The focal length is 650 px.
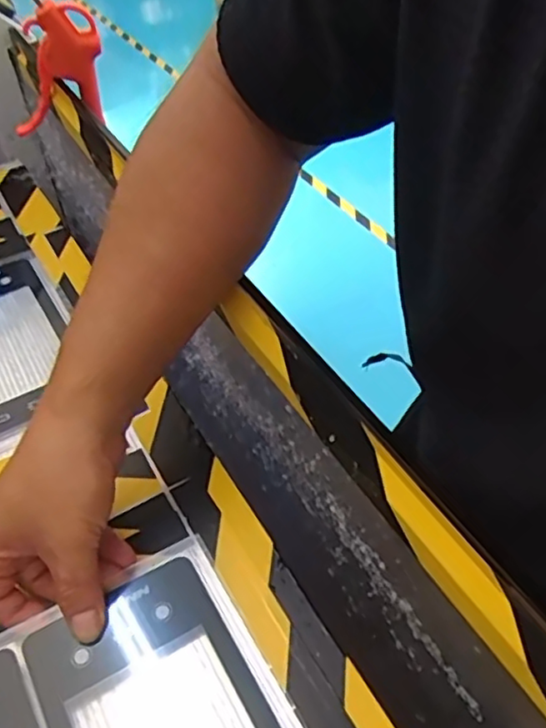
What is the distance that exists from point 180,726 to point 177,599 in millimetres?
65

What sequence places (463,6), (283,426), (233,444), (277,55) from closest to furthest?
(463,6), (277,55), (283,426), (233,444)

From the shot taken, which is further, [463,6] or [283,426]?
[283,426]

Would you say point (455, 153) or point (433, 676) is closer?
point (455, 153)

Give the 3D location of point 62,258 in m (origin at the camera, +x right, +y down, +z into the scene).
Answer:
(-0.196, -0.099, 0.601)

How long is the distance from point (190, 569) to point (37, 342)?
0.810ft

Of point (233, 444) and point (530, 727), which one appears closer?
point (530, 727)

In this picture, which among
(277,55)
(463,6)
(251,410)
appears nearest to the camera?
(463,6)

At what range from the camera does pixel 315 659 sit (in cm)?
35.1

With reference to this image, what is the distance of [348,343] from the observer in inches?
28.00

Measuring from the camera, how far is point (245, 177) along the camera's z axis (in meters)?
0.37

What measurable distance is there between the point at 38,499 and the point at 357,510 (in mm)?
170

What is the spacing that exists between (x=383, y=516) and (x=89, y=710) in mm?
183

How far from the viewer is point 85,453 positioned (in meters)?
0.34

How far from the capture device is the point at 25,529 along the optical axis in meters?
0.33

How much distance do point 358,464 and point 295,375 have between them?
0.07 m

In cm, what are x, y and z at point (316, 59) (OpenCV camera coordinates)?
(2.1, -14.6, 31.5)

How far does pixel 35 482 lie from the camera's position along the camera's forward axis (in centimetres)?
33.5

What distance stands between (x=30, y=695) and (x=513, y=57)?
14.41 inches

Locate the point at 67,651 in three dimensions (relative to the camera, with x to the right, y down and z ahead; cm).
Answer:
(-11.1, 15.6, 34.5)

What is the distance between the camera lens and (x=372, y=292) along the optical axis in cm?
67.9

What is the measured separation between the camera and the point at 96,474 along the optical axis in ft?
1.11

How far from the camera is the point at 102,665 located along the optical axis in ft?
1.12
